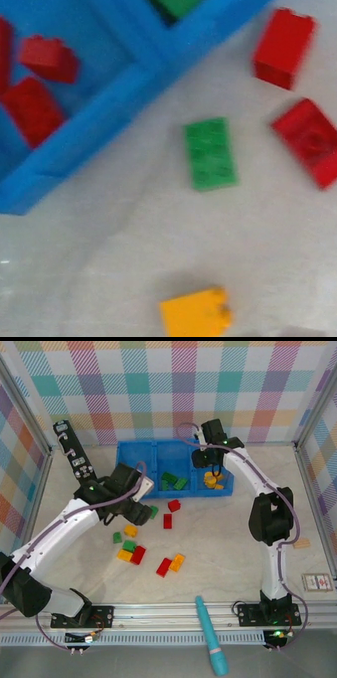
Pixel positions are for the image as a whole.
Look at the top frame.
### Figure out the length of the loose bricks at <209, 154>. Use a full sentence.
Judging from the image, the loose bricks at <209, 154> is about 0.05 m long.

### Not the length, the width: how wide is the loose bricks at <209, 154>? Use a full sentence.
To fit around the loose bricks at <209, 154>, the fingers should spread 0.03 m.

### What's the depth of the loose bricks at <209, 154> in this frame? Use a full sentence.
From where the picture was taken, the loose bricks at <209, 154> is about 0.28 m away.

